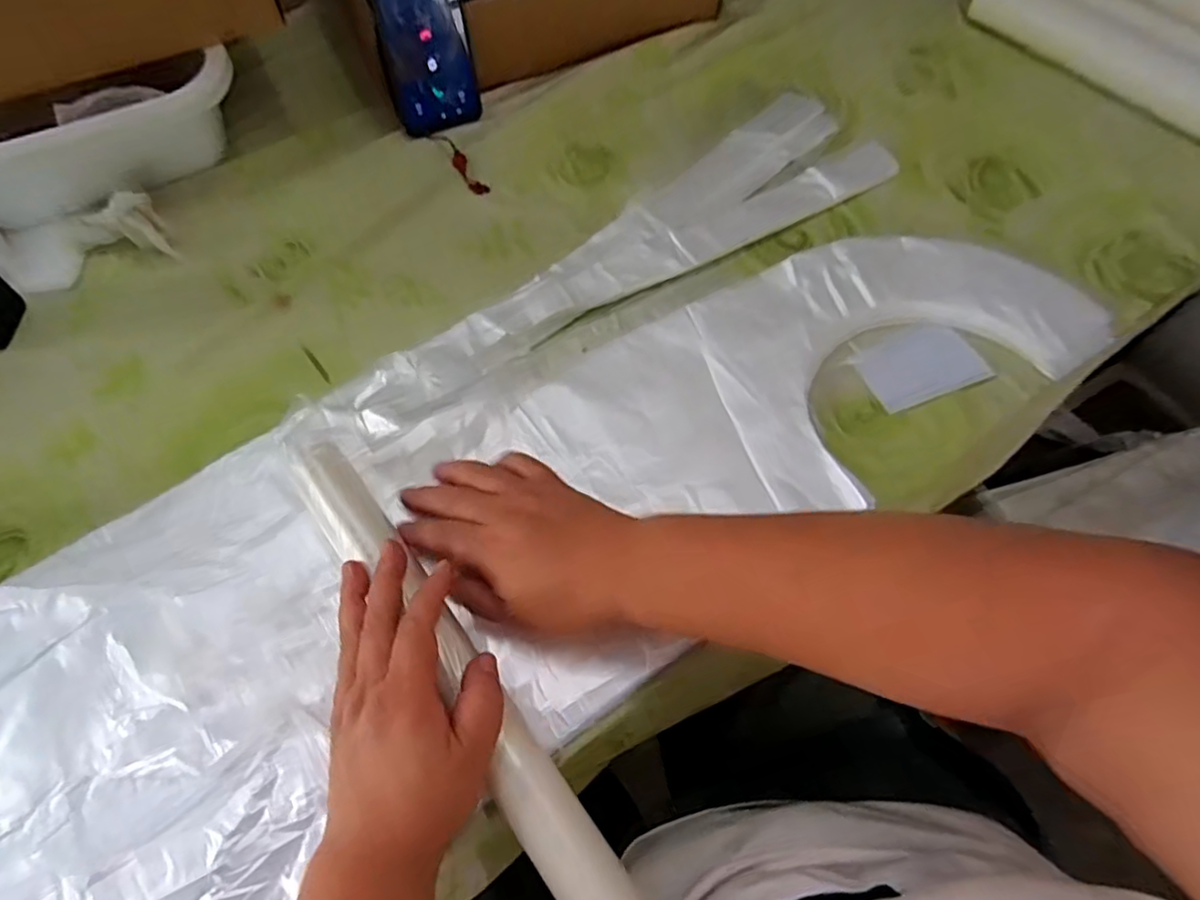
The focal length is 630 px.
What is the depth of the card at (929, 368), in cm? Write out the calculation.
Edges: (864, 385), (972, 345)
Physical span ≈ 8.7 cm
Apparent span = √((972 - 864)² + (385 - 345)²) = 115 px
Depth = focal length · physical span / apparent span = 630 · 8.7 / 115 = 47.7 cm
